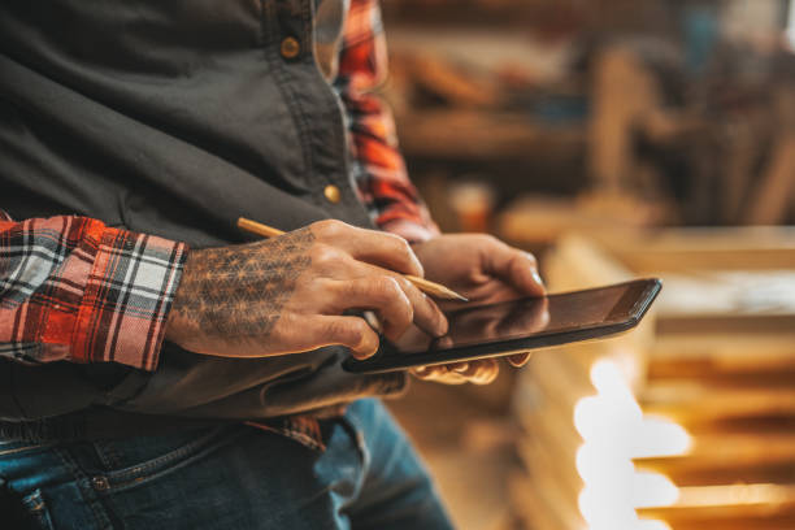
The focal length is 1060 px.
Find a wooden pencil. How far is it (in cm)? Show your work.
Position in the image: (415, 279)
Endpoints: (238, 220), (466, 300)
Apparent size = √((466 - 238)² + (300 - 220)²) = 242 px
Actual size ≈ 15.2 cm
Distance = focal length · actual size / apparent size = 1060 · 15.2 / 242 = 66.6 cm
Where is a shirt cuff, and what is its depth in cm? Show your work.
Position in the image: (127, 299)
Endpoints: (105, 361), (150, 235)
Apparent size = √((150 - 105)² + (361 - 235)²) = 134 px
Actual size ≈ 7.8 cm
Distance = focal length · actual size / apparent size = 1060 · 7.8 / 134 = 61.7 cm
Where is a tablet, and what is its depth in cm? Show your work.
Position in the image: (517, 328)
Endpoints: (343, 366), (655, 296)
Apparent size = √((655 - 343)² + (366 - 296)²) = 320 px
Actual size ≈ 20.4 cm
Distance = focal length · actual size / apparent size = 1060 · 20.4 / 320 = 67.6 cm
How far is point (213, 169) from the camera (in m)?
0.678
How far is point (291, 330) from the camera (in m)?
0.604
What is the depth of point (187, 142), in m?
0.695
